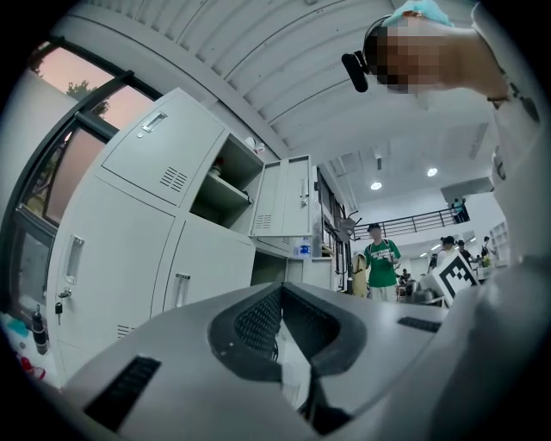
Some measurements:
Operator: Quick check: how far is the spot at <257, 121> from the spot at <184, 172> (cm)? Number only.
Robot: 138.8
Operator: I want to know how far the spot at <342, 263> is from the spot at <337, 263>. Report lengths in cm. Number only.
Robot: 47.7
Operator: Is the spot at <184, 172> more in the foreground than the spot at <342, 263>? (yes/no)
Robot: Yes.
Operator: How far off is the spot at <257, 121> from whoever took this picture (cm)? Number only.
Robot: 129.9
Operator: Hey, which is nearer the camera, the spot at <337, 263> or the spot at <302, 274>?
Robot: spot at <302, 274>
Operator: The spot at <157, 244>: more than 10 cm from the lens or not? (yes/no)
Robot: Yes.
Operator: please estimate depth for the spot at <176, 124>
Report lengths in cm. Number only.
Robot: 32.6
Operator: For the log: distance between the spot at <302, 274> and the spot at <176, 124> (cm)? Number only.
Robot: 82.3
